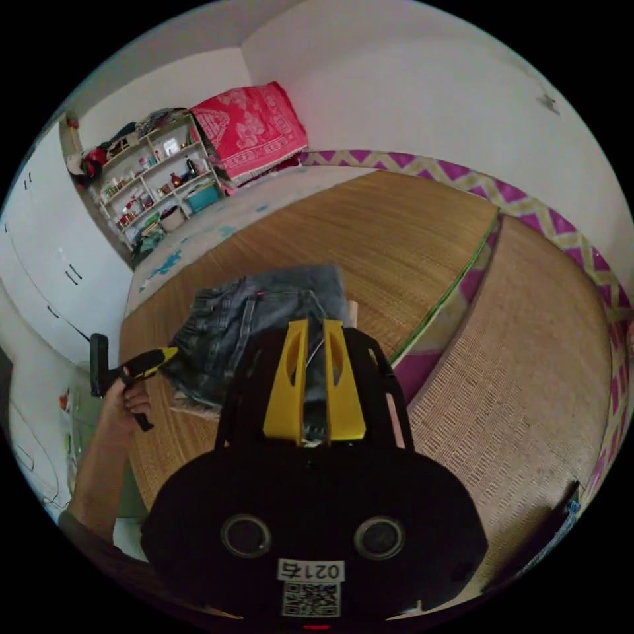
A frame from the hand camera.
Is the spot at pixel [442, 275] farther from the camera than the spot at pixel [347, 203], or is it the other way around?

The spot at pixel [347, 203].

Please compute the straight-line distance between the spot at pixel [463, 294] and the spot at pixel [347, 203].

783 mm.

Compute the depth of the spot at pixel [423, 398] in camera coordinates.

335 mm.

I want to know how far the spot at pixel [415, 189] is from the camera.

942 mm.

depth of the spot at pixel [167, 430]

373 mm.

